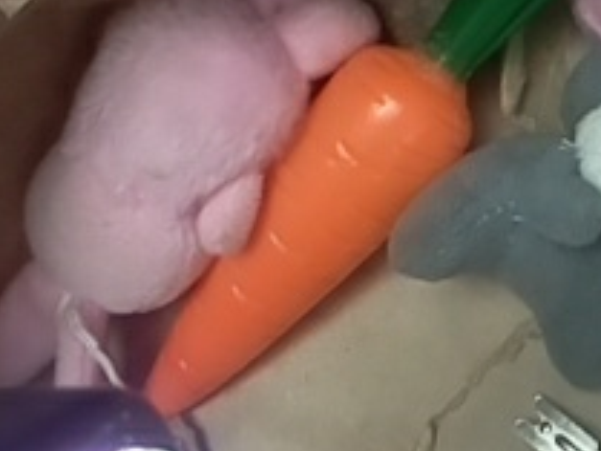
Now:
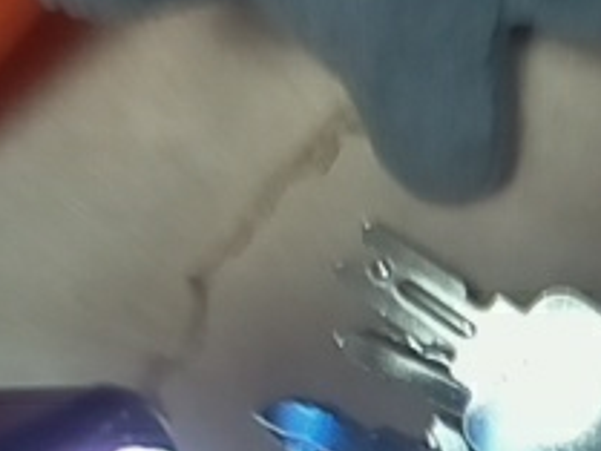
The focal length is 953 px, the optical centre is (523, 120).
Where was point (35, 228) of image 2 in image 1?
[336, 382]
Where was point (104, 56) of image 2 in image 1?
[384, 277]
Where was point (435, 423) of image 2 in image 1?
out of view
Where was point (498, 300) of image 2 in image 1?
out of view
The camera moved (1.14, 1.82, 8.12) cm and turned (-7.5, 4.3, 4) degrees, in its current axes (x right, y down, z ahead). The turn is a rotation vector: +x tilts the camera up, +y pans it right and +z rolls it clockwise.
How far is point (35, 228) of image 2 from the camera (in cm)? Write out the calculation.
Match in image 1: (336, 382)
Lens distortion: too large to triangulate
Depth by eye ≈ 12.1 cm
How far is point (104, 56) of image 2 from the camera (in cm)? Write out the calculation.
Match in image 1: (384, 277)
Lens distortion: small
With the camera's turn undone = (384, 277) rotated by (7.5, -4.3, -4) degrees = (319, 164)
Shift in x = 319 − 104 = 215 px
Pixels from centre = 319 − 523 = -204 px
Depth = (focal length × move right − pixels from centre × move ahead) ÷ shift = (953 × 1.14 − (-204) × 8.12) ÷ 215 = (1086.42 − (-1656.48)) ÷ 215 = 2742.9 ÷ 215 = 12.8 cm
